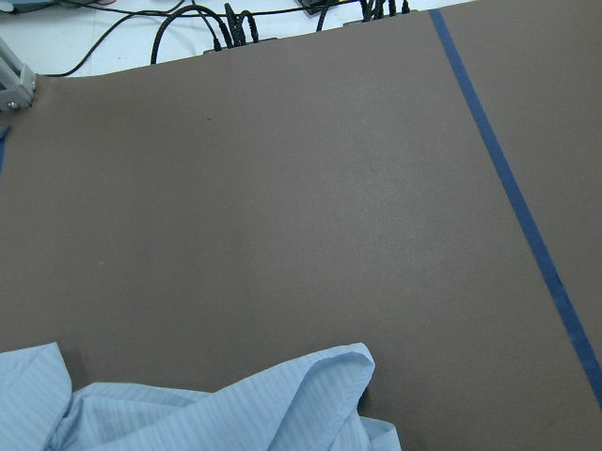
(1) Does the camera see the point at 324,169 at a greater distance than the point at 109,427? Answer yes or no.
Solution: yes
(2) depth from camera for the point at 317,305
(in m)
Solution: 0.287 m
(3) Depth of the point at 249,318 from the viewer? (in m)
Solution: 0.288 m
